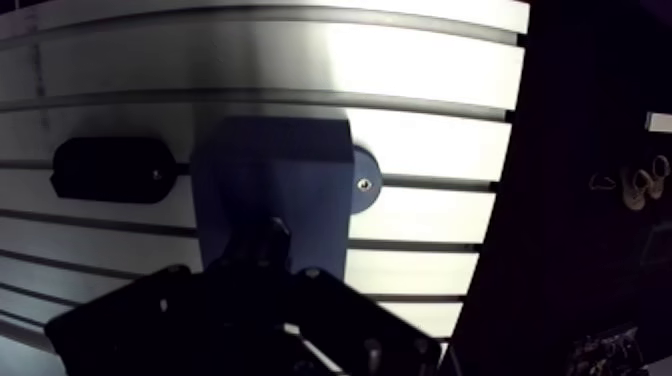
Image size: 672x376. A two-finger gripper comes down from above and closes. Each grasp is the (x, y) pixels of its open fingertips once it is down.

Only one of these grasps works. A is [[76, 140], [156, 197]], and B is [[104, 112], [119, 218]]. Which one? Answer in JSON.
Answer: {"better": "B", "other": "too_narrow"}

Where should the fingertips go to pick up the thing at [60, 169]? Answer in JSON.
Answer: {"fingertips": [[105, 125], [116, 207]]}

